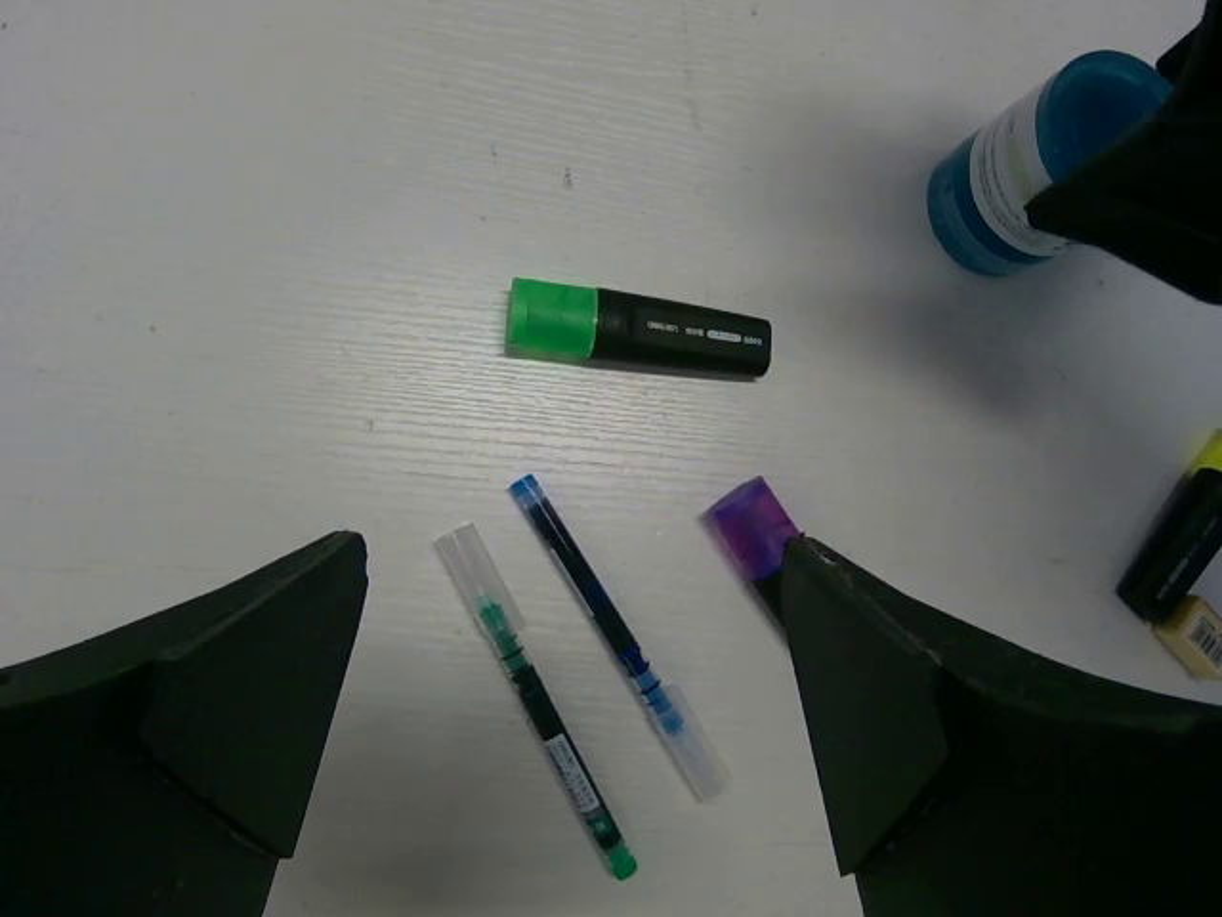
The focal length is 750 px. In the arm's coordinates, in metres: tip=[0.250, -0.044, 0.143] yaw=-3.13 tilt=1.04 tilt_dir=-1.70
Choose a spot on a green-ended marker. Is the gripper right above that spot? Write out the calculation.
Green-ended marker: at (464, 554)
Where the gripper would land: (498, 559)
Offset right in the image: about -0.013 m
Offset up in the image: about 0.001 m
Image right, in the arm's axes = (cos(yaw), sin(yaw)) = (cos(-3.13), sin(-3.13)) = (-1.000, -0.012)
Image up, in the arm's axes = (-sin(yaw), cos(yaw)) = (0.012, -1.000)
Move = offset right * image right + offset up * image up = -0.013 * (-1.000, -0.012) + 0.001 * (0.012, -1.000) = (0.013, -0.001) m
Target = tip + move = (0.250, -0.044) + (0.013, -0.001) = (0.263, -0.045) m
Length of the move = sqrt(0.013^2 + (-0.001)^2) = 0.013 m
Lined up (within 0.02 m)? 0.013 < 0.02, so yes
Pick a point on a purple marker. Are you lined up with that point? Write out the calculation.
Purple marker: at (749, 520)
Where the gripper would land: (498, 559)
Offset right in the image: about 0.093 m
Offset up in the image: about 0.015 m
Image right, in the arm's axes = (cos(yaw), sin(yaw)) = (cos(-3.13), sin(-3.13)) = (-1.000, -0.012)
Image up, in the arm's axes = (-sin(yaw), cos(yaw)) = (0.012, -1.000)
Move = offset right * image right + offset up * image up = 0.093 * (-1.000, -0.012) + 0.015 * (0.012, -1.000) = (-0.093, -0.016) m
Target = tip + move = (0.250, -0.044) + (-0.093, -0.016) = (0.157, -0.060) m
Length of the move = sqrt((-0.093)^2 + (-0.016)^2) = 0.094 m
Lined up (within 0.02 m)? 0.094 >= 0.02, so no
